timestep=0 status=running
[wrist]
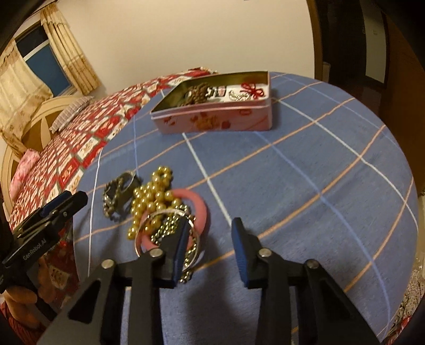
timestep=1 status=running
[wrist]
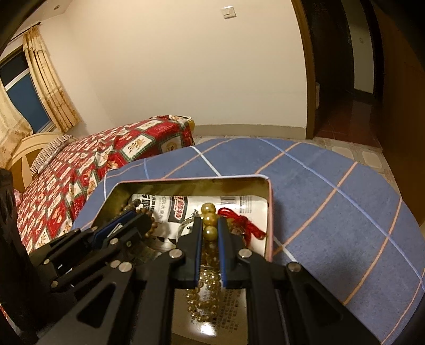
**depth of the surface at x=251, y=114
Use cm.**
about 120.4 centimeters

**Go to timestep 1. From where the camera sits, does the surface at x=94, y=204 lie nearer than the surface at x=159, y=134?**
yes

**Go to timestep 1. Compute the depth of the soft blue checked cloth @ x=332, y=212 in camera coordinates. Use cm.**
about 13.0 centimeters

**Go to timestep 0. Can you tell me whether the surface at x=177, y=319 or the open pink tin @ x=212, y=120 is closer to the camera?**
the surface at x=177, y=319

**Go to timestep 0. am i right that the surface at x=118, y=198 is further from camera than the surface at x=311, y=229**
yes

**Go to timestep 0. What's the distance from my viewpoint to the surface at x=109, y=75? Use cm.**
about 164.9 centimeters

